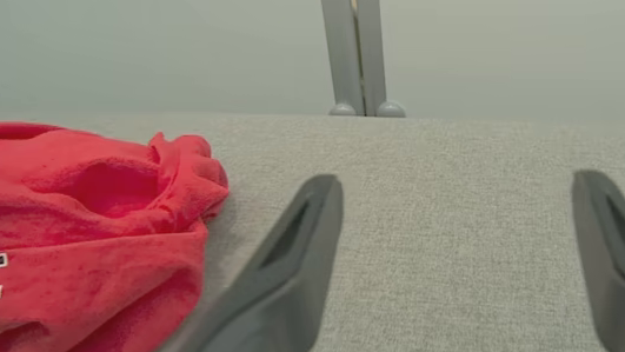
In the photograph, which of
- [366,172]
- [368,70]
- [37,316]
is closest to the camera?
[37,316]

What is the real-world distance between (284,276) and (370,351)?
192mm

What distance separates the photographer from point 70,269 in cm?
25.8

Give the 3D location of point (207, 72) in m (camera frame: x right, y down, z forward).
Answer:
(-0.140, -0.145, 0.850)

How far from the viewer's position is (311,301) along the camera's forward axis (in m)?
0.089

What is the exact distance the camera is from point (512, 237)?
1.024ft

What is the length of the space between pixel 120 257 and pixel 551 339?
19.0 cm

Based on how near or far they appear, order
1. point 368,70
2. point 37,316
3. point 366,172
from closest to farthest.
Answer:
point 37,316 → point 366,172 → point 368,70

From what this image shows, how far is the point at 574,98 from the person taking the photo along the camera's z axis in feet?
2.335

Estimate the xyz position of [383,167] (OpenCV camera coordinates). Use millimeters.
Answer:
(49, -5, 399)

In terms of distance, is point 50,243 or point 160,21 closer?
point 50,243

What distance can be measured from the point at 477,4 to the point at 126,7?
0.470 metres

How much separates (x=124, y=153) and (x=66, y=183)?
1.32 inches

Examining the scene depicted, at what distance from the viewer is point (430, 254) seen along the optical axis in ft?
1.017

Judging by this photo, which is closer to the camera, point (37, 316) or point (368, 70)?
point (37, 316)

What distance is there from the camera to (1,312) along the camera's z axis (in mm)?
247

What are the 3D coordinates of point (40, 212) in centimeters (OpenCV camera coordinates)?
(-11.2, 1.5, 27.4)

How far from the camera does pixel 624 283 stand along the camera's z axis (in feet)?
0.250

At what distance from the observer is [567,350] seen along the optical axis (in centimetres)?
24.5

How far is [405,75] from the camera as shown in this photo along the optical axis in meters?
0.773

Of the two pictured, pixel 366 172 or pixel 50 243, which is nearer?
pixel 50 243

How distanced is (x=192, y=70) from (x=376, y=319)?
0.645 metres

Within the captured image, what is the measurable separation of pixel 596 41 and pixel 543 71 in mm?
75
